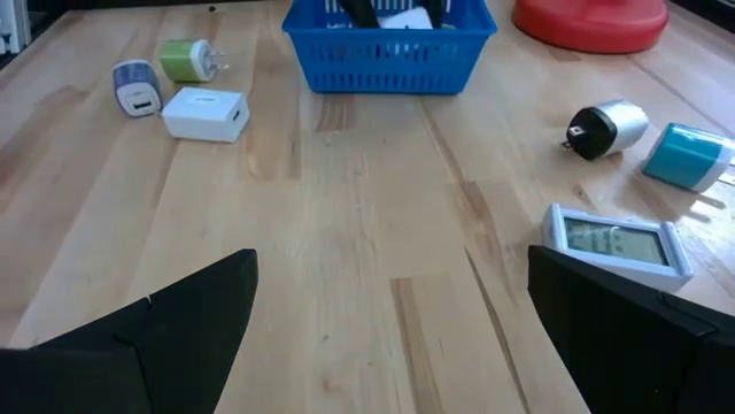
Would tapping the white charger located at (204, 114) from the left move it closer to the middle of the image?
Yes.
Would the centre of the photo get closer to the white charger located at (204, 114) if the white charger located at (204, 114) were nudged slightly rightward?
Yes.
